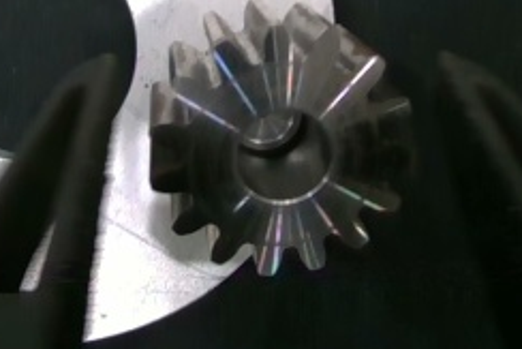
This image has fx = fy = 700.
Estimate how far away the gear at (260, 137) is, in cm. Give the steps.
True span ≈ 4.1 cm
Opposite edges: (152, 137), (409, 137)
Span in pixels = 409 - 152 = 257 px
Depth = focal length * true span / span in pixels = 700 * 4.1 / 257 = 11.2 cm
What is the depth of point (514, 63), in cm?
15.7
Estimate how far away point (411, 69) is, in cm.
15.8
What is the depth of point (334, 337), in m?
0.17
